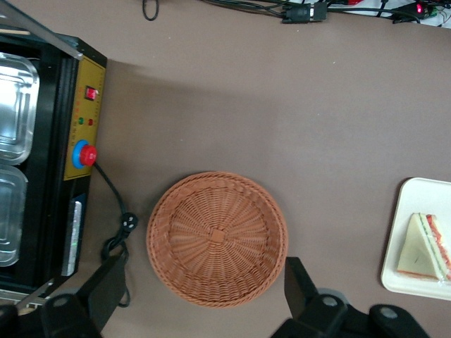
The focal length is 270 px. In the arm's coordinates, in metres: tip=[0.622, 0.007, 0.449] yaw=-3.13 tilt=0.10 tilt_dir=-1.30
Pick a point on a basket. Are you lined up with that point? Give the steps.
Basket: pixel (216, 239)
Spot straight below the gripper: (225, 183)
Offset right in the picture ~ -0.020 m
Offset up in the picture ~ -0.128 m
Picture right, in the arm's axes = (cos(yaw), sin(yaw)) = (cos(-3.13), sin(-3.13)) = (-1.000, -0.012)
Picture up, in the arm's axes = (-sin(yaw), cos(yaw)) = (0.012, -1.000)
Move = offset right * picture right + offset up * picture up = -0.020 * (-1.000, -0.012) + (-0.128) * (0.012, -1.000) = (0.018, 0.128) m
Goal = tip + move = (0.622, 0.007) + (0.018, 0.128) = (0.640, 0.135) m
Length of the move = sqrt(0.018**2 + 0.128**2) = 0.129 m
Lined up (within 0.02 m)? 0.129 >= 0.02, so no
